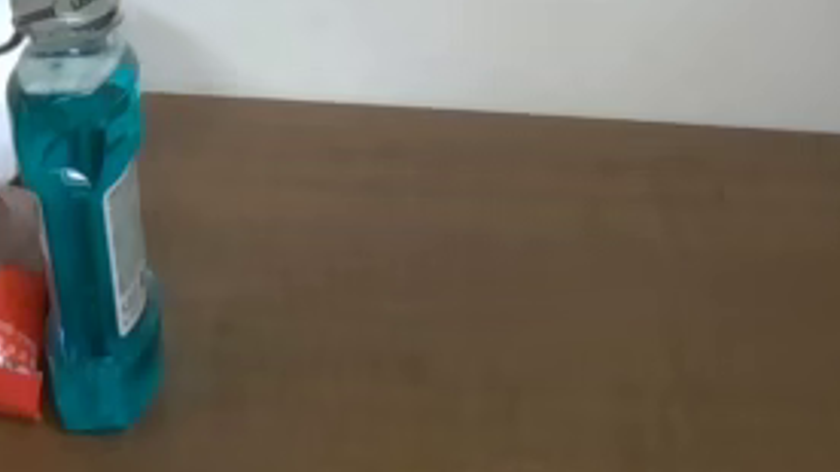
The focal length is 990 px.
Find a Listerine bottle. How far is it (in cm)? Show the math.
Position in the image: (77, 74)
Edge pixels: (24, 174), (136, 163)
Apparent size = sqrt((136 - 24)**2 + (174 - 163)**2) = 113 px
Real size ~ 3.4 cm
Depth = focal length * real size / apparent size = 990 * 3.4 / 113 = 29.8 cm
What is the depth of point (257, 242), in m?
0.482
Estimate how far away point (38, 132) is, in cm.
30.1
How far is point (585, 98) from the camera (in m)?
0.634
